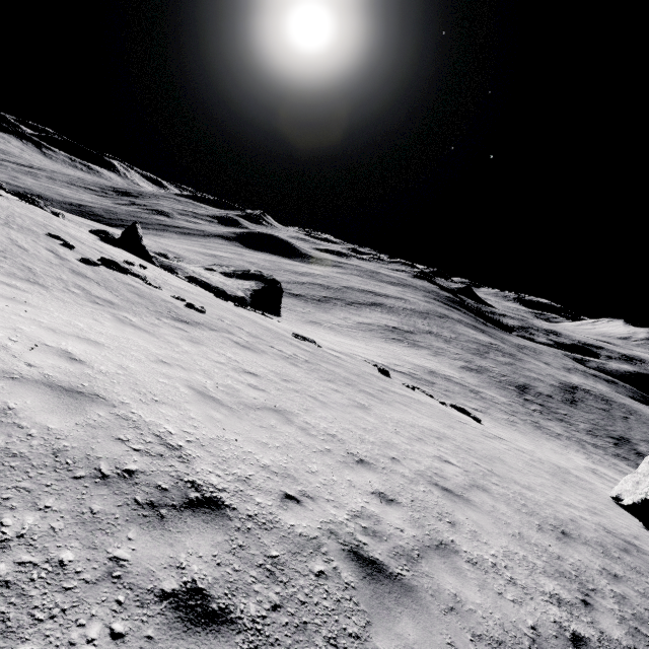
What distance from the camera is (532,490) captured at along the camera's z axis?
408 inches

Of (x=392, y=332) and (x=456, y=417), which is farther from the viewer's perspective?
(x=392, y=332)

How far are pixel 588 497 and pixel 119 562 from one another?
15842 millimetres

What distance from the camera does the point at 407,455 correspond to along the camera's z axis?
348 inches

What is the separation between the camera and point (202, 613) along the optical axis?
270cm

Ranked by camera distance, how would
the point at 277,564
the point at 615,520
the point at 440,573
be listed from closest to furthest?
1. the point at 277,564
2. the point at 440,573
3. the point at 615,520

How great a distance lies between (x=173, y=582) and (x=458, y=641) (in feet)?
11.6

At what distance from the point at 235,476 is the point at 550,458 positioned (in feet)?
66.4

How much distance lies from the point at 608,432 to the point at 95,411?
5426cm

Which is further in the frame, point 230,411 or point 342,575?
point 230,411

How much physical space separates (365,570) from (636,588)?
24.9 feet

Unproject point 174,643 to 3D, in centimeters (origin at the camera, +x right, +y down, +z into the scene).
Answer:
(-112, 238, 242)

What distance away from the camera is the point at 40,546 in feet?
8.11

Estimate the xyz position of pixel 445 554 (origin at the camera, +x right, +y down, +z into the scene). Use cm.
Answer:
(201, 382, 539)

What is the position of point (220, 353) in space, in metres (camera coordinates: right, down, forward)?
(-3.26, 0.91, 10.18)

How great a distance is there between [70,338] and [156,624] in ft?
15.9

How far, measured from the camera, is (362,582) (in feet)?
13.0

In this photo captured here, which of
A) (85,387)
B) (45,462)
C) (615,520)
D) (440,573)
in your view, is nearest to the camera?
(45,462)

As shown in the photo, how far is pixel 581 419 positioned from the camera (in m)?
41.9

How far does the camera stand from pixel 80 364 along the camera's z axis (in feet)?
16.1

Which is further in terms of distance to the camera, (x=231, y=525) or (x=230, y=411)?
(x=230, y=411)

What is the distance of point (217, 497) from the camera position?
383 cm

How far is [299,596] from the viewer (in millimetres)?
3318
